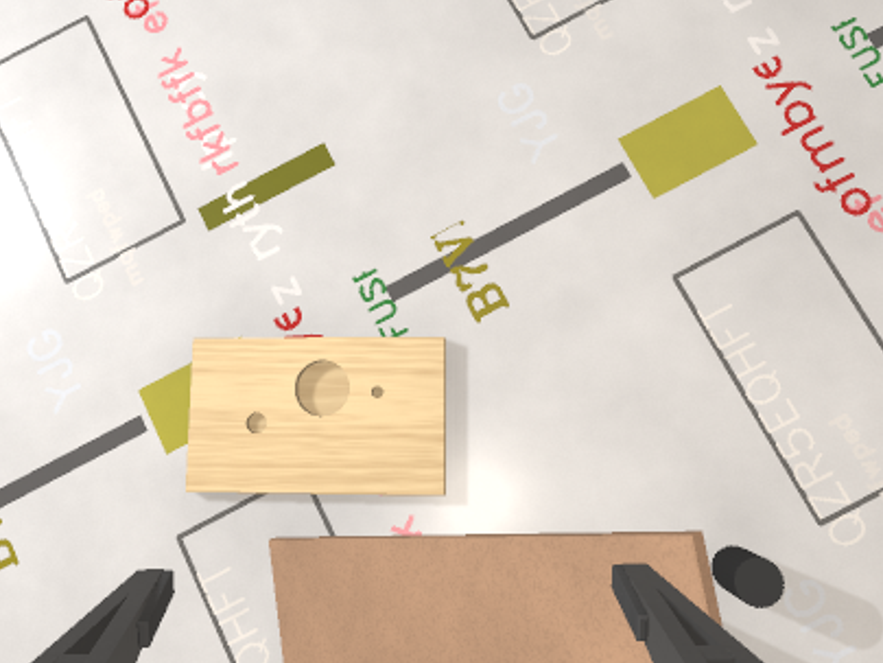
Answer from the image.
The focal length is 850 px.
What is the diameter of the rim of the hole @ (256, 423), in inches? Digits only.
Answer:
0.4
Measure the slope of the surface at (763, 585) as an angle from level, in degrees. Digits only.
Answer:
0
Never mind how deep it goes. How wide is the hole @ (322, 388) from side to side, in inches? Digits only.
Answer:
0.9
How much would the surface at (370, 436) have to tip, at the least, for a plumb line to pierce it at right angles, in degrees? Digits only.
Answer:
0
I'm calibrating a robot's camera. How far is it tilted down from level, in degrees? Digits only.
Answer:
83
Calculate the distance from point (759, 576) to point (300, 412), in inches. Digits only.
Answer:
7.4
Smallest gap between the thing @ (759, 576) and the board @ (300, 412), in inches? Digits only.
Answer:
4.3
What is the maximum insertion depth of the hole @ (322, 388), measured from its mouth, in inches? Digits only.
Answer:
0.3
